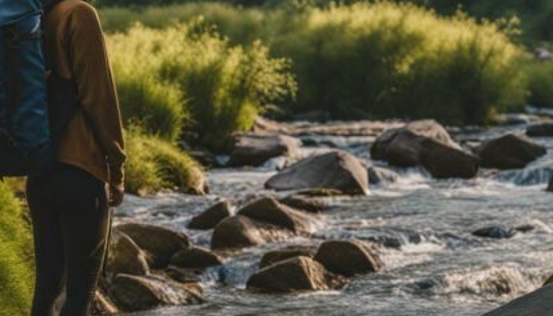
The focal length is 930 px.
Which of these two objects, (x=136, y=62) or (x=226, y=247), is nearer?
(x=226, y=247)

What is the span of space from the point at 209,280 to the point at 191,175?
14.6 feet

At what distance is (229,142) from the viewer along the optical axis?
15998 mm

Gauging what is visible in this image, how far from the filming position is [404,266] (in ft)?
28.6

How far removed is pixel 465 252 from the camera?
30.2 feet

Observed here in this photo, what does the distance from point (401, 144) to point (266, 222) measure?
5.54 m

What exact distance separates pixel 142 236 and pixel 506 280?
3.22m

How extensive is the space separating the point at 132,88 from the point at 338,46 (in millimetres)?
9115

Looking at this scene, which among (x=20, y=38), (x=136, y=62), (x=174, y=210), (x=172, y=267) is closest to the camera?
(x=20, y=38)

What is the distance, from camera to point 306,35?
23.2m

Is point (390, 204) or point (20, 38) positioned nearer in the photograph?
point (20, 38)

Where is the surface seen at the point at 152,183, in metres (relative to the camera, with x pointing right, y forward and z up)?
(-1.58, 11.79, -0.32)

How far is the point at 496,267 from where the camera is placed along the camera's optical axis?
8.37 meters

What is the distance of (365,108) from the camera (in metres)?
22.1

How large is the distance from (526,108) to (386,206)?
48.6ft

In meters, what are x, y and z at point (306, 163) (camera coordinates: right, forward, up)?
(0.42, 13.10, -0.07)

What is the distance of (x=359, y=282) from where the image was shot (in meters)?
8.08

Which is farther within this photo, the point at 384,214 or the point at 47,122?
the point at 384,214

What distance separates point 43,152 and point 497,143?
41.2 feet

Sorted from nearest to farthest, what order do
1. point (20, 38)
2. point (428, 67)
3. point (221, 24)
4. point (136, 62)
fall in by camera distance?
point (20, 38) < point (136, 62) < point (428, 67) < point (221, 24)

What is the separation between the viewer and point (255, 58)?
655 inches

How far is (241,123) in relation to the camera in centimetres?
1667

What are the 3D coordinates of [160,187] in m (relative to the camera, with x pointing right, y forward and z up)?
(-1.51, 12.13, -0.39)
